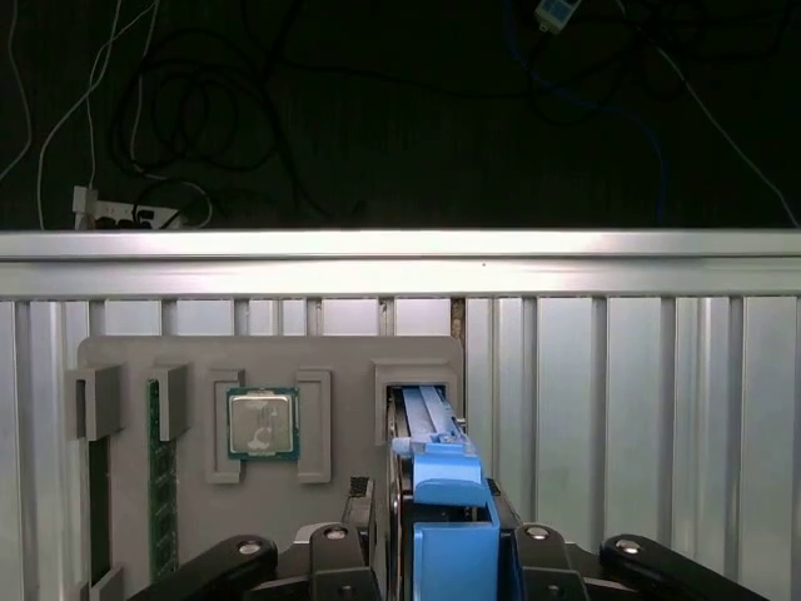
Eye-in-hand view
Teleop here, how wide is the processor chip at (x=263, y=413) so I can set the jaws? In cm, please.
3.5
